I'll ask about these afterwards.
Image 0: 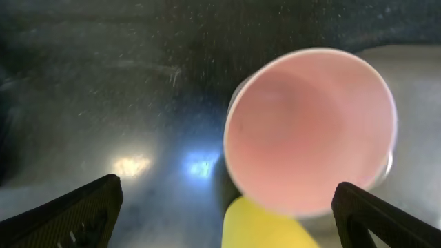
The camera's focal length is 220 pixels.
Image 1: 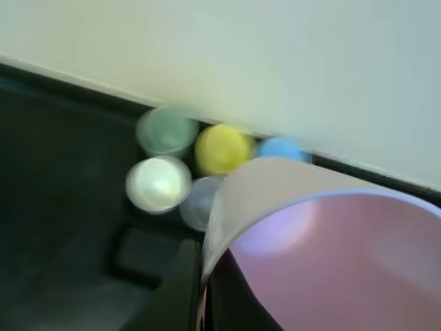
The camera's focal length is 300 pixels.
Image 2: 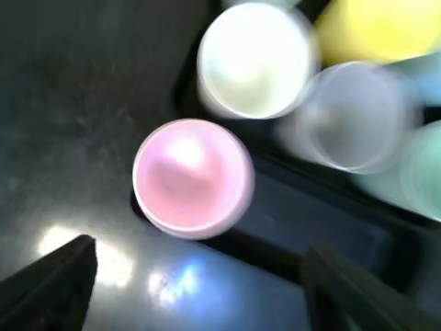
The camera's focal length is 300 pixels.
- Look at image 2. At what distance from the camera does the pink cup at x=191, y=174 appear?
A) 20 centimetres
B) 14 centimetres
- A) 20 centimetres
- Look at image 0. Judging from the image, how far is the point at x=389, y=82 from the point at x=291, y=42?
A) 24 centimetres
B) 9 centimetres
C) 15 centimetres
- B) 9 centimetres
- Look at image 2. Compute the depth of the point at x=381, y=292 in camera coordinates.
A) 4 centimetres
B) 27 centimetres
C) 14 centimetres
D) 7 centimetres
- D) 7 centimetres
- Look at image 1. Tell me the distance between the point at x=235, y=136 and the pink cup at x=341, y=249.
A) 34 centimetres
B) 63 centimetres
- A) 34 centimetres
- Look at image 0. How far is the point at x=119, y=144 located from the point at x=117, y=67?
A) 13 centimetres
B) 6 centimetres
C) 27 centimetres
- B) 6 centimetres
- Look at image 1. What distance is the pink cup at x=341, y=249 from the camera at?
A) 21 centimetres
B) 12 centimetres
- B) 12 centimetres
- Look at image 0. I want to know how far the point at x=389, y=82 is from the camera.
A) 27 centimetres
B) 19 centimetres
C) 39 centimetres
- B) 19 centimetres
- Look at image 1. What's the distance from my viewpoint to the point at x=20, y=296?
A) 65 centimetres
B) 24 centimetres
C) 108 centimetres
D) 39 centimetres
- D) 39 centimetres
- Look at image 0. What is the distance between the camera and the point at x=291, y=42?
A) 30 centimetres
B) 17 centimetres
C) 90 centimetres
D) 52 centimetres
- B) 17 centimetres
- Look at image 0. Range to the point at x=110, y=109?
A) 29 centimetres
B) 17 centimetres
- B) 17 centimetres
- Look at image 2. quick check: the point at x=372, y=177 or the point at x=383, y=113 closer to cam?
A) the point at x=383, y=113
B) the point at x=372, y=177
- A) the point at x=383, y=113
